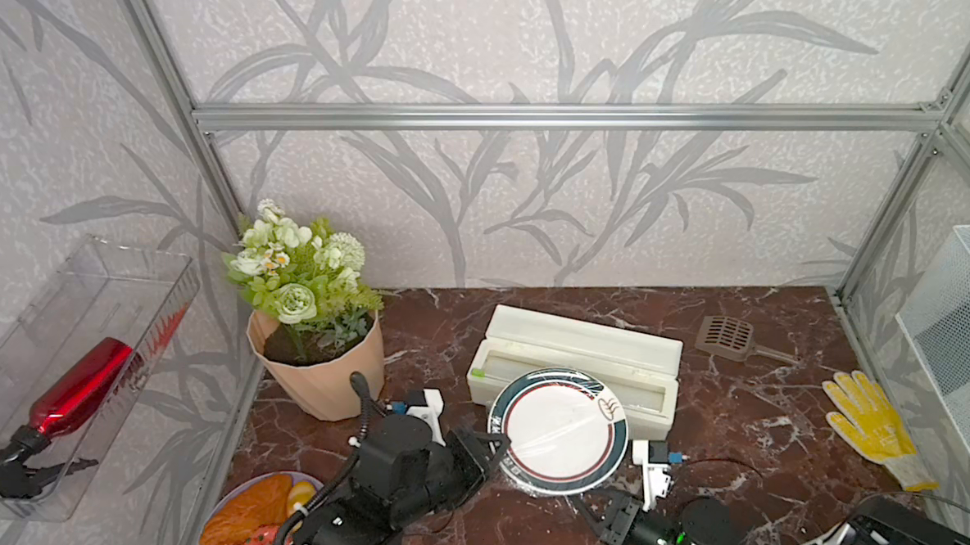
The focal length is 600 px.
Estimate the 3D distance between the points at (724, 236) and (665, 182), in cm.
18.3
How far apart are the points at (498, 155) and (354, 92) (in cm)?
25.1
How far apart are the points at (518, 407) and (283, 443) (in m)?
0.458
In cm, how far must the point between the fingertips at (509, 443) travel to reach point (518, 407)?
5.6
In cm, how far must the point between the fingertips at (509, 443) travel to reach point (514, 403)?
5.9
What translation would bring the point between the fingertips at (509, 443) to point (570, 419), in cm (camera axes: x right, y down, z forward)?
8.0, -2.9, 2.0
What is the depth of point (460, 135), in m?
1.014
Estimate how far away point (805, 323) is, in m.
1.185
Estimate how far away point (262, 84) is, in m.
0.941
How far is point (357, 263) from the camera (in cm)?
90.4
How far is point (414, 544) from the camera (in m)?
0.902
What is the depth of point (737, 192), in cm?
110.2
